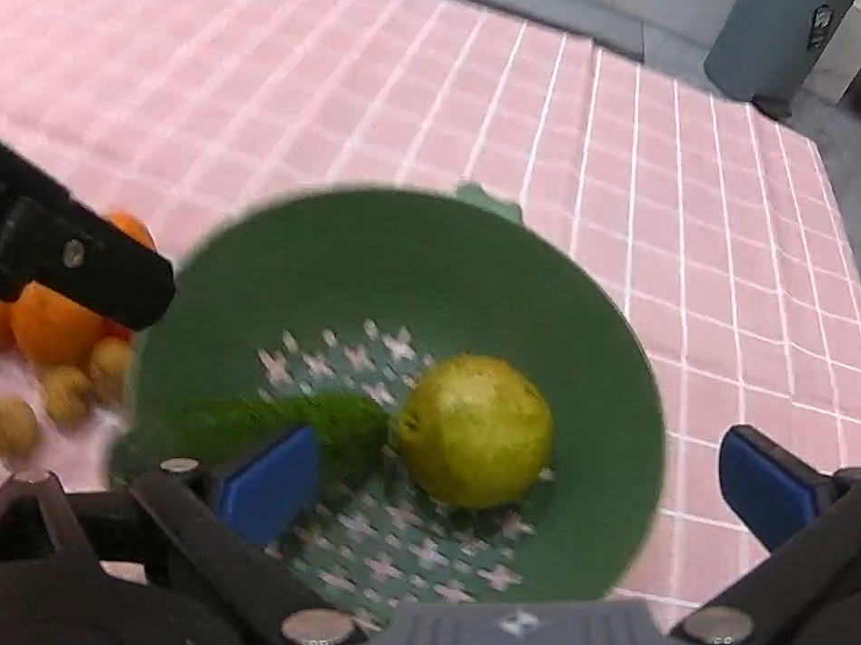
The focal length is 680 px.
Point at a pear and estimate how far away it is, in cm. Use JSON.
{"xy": [475, 431], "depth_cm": 25.5}
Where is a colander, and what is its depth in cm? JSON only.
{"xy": [584, 293], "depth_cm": 29.4}
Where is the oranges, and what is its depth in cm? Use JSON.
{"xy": [52, 325], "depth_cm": 24.0}
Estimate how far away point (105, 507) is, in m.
0.07
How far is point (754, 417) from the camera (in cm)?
37.7
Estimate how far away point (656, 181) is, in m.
0.51
